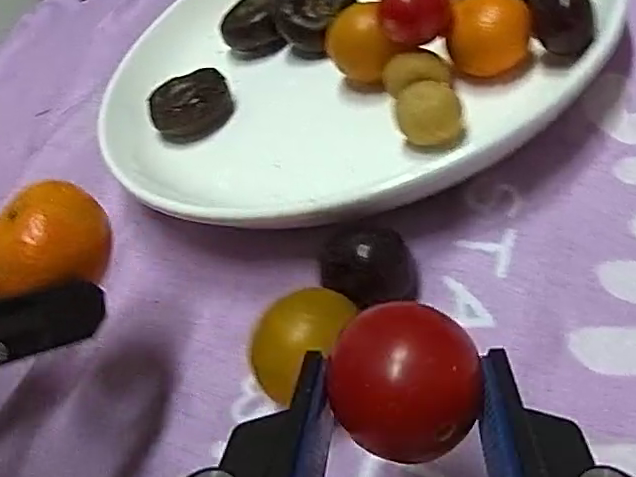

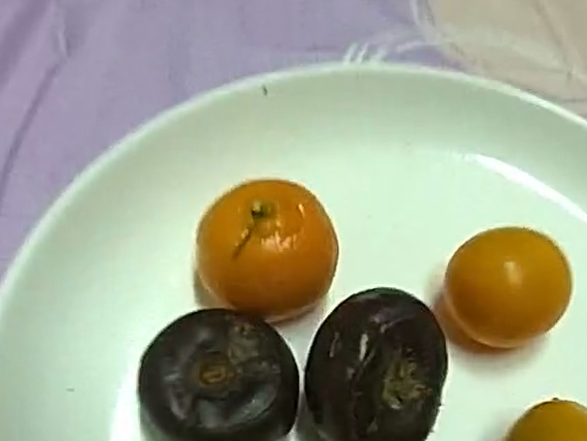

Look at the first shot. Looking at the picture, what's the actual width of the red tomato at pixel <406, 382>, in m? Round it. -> It measures about 0.03 m.
